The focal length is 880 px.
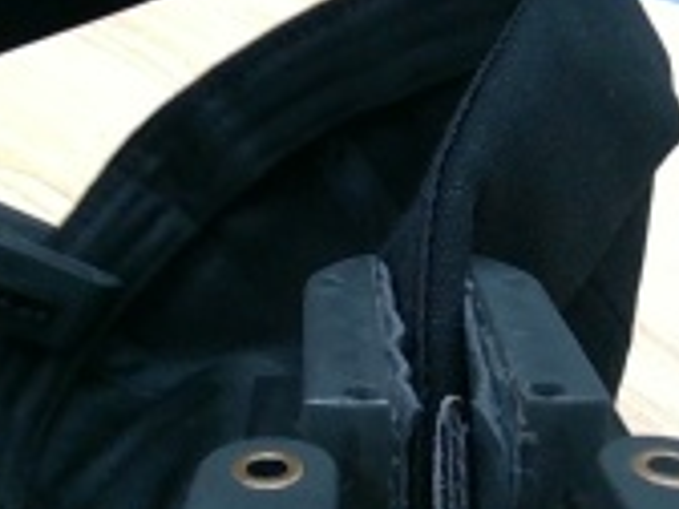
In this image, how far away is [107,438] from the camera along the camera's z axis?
0.232m

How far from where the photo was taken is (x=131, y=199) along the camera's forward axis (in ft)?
0.794

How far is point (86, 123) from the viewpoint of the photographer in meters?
0.392

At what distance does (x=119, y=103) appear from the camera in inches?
16.06

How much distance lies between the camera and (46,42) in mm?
462

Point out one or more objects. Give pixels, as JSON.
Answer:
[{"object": "black cap", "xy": [495, 135]}]

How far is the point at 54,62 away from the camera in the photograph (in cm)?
44.2

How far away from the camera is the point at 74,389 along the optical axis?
0.781 feet
